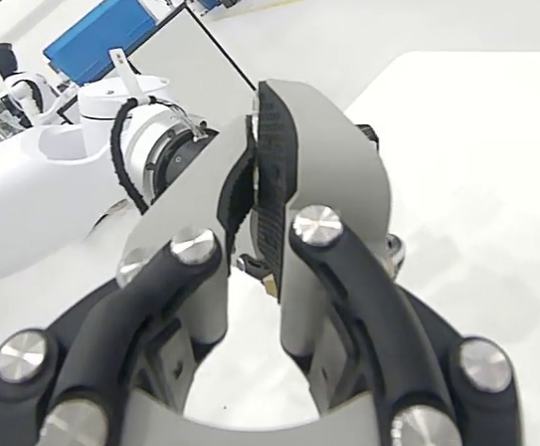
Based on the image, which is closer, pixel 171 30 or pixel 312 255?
pixel 312 255

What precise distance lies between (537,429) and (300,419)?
163 millimetres

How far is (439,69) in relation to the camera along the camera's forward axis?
1.840ft

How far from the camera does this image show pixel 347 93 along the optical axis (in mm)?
2574

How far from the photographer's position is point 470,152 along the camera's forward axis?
1.446 ft

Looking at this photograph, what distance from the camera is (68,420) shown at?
0.07 m

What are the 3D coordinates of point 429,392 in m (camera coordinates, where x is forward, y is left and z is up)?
(0.074, -0.022, -0.023)

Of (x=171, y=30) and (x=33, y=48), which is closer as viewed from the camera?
(x=171, y=30)

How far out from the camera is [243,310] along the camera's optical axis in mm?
528

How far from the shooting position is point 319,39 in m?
3.50

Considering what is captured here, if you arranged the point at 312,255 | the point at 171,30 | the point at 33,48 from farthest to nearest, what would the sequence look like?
the point at 33,48, the point at 171,30, the point at 312,255

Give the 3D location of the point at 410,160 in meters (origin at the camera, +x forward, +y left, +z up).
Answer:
(0.494, -0.146, 0.065)

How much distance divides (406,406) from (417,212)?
388mm

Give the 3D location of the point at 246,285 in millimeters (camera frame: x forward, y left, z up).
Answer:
(550, 23, -64)

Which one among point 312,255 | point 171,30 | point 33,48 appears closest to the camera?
point 312,255

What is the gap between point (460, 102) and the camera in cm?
49.8

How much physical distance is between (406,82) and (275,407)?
407 millimetres

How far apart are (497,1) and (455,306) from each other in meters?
2.26

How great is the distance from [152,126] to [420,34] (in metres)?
2.46

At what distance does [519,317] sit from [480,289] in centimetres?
3.4

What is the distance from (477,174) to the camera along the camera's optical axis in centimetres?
42.0

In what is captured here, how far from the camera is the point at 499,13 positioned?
202.6 cm
